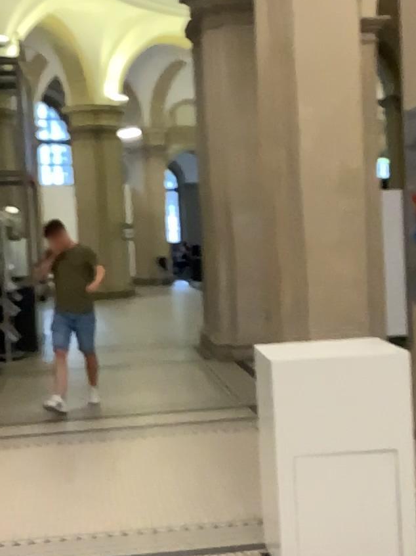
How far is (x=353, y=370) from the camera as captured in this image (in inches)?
177

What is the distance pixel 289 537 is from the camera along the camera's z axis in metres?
4.51

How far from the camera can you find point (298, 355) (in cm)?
452

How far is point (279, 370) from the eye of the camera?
14.8 feet
